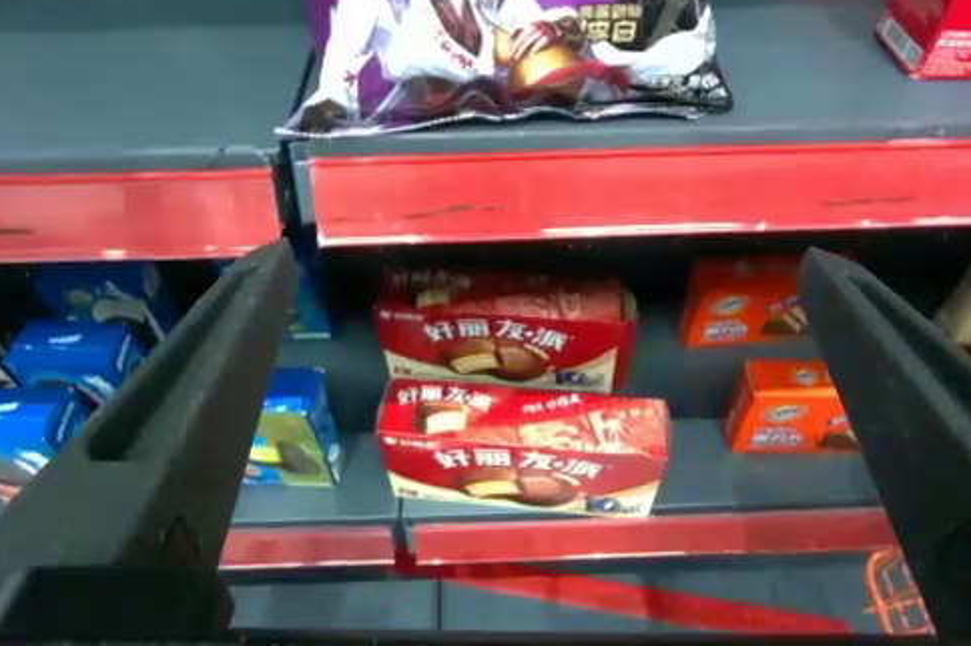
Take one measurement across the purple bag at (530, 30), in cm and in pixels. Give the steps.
Physical size ≈ 16.8 cm
Endpoints: (313, 30), (715, 30)
Size in pixels = 715 − 313 = 402 px
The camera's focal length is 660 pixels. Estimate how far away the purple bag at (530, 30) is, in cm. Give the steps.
Distance = focal length × physical size ÷ size in pixels = 660 × 16.8 ÷ 402 = 27.6 cm
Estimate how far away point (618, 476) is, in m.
0.553
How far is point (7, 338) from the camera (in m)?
0.577
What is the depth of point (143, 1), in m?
0.401
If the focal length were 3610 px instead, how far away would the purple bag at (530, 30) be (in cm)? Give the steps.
Distance = focal length × physical size ÷ size in pixels = 3610 × 16.8 ÷ 402 = 150.9 cm
